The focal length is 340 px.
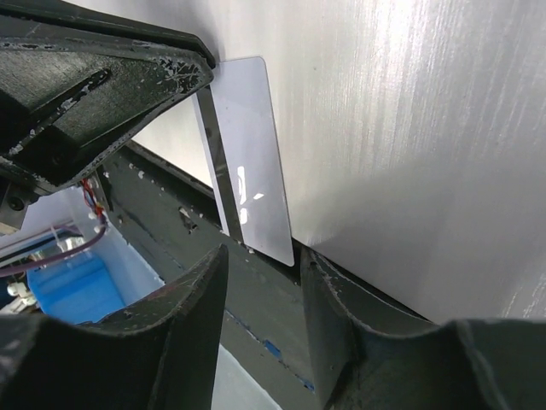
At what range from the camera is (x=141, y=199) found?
0.902 ft

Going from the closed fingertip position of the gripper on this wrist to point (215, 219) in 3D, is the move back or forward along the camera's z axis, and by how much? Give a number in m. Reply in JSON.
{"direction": "forward", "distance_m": 0.041}

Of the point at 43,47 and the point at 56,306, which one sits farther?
the point at 56,306

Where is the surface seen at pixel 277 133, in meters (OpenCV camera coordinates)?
(0.002, -0.027, 0.120)

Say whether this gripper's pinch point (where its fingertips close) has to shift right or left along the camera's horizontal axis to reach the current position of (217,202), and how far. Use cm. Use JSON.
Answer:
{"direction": "left", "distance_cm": 2.5}

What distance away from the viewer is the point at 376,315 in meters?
0.075

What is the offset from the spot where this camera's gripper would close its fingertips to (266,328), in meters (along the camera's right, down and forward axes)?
(0.000, 0.048, 0.039)

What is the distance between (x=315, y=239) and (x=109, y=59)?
0.318 ft

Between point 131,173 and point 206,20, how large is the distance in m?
0.175

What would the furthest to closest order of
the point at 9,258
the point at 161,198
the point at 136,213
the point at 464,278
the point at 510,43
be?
the point at 9,258 → the point at 136,213 → the point at 161,198 → the point at 464,278 → the point at 510,43

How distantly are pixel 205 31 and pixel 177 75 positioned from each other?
0.022 meters

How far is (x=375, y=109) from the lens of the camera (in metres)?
0.088

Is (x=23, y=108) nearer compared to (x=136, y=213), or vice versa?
(x=23, y=108)

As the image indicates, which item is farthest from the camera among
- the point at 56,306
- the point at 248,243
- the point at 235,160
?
the point at 56,306

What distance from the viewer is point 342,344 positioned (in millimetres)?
65

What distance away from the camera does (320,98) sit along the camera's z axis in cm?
10.0

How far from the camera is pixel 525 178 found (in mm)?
68

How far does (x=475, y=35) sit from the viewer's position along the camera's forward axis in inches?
2.55

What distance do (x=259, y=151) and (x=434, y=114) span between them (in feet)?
0.231

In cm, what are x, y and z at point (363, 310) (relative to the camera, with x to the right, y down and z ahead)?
(2.1, 2.4, 7.9)

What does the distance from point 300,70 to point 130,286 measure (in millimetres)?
475

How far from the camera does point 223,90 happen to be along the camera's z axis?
0.134 metres

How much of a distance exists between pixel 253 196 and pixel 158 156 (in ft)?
0.350

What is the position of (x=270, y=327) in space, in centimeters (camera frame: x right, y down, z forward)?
(-0.1, 6.6, 18.4)

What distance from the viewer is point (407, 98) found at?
8.0cm

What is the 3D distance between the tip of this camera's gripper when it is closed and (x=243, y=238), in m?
0.025

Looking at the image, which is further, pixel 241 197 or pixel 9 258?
pixel 9 258
